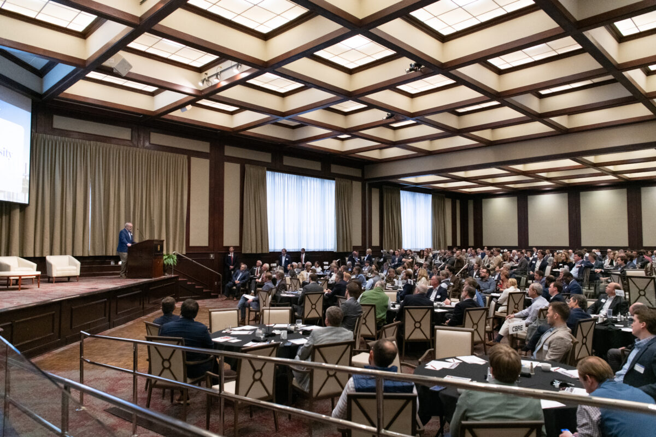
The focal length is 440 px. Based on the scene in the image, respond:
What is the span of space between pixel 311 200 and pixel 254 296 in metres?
7.57

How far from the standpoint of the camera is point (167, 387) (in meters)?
4.13

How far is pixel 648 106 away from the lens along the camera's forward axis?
964 cm

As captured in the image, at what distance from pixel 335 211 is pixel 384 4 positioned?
11.5 meters

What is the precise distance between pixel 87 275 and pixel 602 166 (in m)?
17.4

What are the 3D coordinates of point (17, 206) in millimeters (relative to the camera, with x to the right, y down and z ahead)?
(-6680, -264, 9391)

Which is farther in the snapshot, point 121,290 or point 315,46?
point 121,290

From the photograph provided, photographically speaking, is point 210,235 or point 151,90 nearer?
point 151,90

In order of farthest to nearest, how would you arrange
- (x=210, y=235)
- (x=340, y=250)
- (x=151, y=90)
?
(x=340, y=250)
(x=210, y=235)
(x=151, y=90)

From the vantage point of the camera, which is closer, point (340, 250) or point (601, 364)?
point (601, 364)

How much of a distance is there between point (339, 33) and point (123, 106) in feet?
21.1

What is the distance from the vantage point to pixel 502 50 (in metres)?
6.92

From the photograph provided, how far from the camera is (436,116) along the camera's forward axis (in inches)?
451

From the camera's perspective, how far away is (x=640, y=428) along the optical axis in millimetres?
1962

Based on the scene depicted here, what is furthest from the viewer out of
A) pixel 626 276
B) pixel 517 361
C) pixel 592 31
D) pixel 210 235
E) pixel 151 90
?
pixel 210 235

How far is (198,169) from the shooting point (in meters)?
13.0

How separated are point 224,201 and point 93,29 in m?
6.65

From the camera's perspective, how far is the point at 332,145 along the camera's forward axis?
15273mm

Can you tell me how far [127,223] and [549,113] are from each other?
1029 centimetres

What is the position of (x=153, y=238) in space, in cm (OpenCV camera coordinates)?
(-466, 55, 1169)

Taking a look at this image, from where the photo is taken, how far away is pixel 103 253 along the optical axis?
1091 centimetres

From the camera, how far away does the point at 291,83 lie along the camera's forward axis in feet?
32.7

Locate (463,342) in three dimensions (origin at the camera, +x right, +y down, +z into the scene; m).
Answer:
(1.42, 1.30, 4.57)
